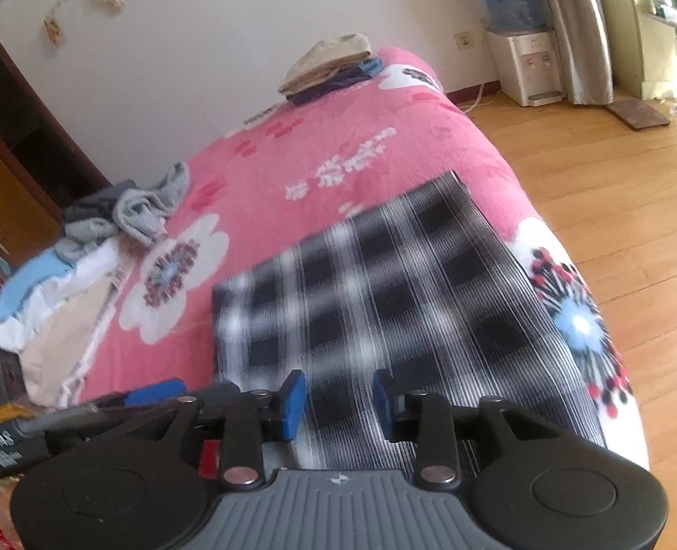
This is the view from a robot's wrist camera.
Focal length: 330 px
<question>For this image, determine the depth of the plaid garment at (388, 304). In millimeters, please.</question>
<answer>231mm</answer>
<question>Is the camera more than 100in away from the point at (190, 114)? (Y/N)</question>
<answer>N</answer>
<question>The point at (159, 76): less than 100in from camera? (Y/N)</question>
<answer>Y</answer>
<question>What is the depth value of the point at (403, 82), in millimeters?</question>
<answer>521mm</answer>
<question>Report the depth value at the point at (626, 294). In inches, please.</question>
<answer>22in</answer>
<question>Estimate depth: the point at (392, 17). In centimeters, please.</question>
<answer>110cm</answer>
